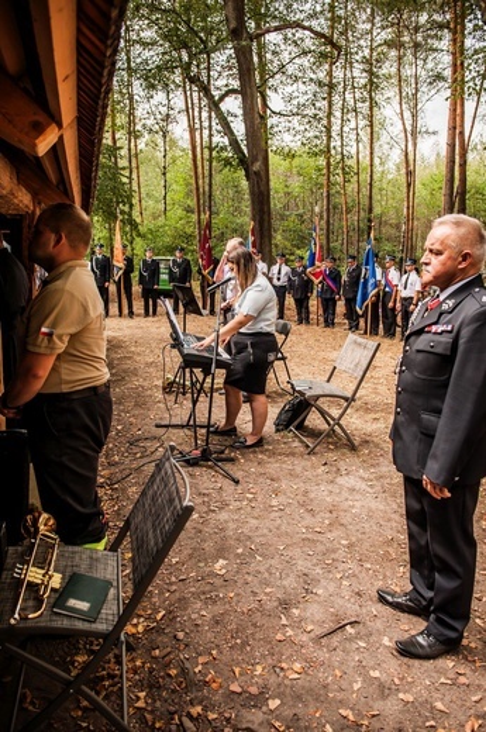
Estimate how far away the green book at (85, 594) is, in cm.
190.8
